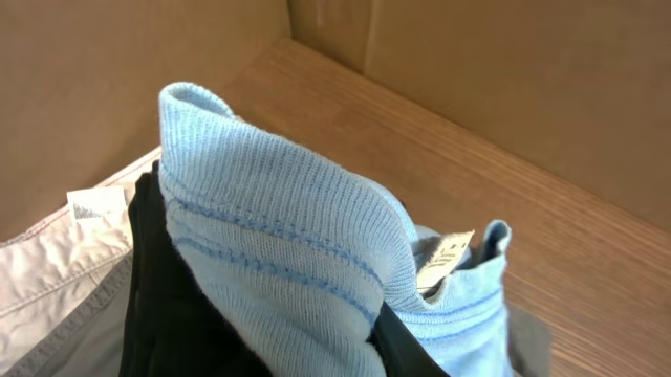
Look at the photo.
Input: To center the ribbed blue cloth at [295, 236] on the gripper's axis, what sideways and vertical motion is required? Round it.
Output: Left 1 cm and up 3 cm
